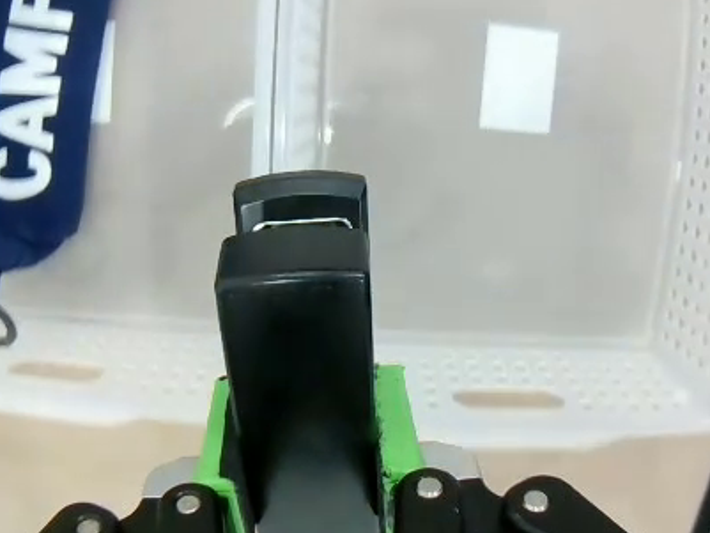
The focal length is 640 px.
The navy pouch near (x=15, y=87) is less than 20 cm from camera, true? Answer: Nope
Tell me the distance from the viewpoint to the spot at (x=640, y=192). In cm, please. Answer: Its depth is about 30.6 cm.
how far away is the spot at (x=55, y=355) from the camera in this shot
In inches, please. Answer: 11.6 in, roughly.
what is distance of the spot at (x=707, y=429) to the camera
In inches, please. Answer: Roughly 10.2 in from the viewpoint.
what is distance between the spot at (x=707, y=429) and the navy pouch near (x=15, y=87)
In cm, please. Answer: I get 35.6 cm.
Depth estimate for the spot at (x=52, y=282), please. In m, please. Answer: That's 0.325 m.
